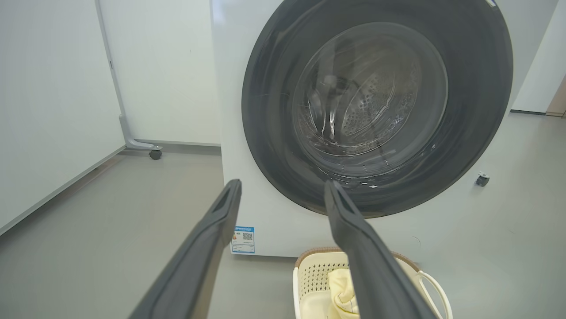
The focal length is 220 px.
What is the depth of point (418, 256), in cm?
61.7
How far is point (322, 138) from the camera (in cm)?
49.2
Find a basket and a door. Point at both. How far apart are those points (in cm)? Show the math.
Basket: at (310, 274), depth ≈ 52.3 cm
Door: at (273, 88), depth ≈ 39.7 cm
Offset in the image plane ≈ 41.7 cm
Depth offset = 52.3 - 39.7 = 12.6 cm
Straight-line distance = √(offset in the image plane² + depth offset²) = √(41.7² + 12.6²) = 43.6 cm
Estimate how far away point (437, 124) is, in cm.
43.2
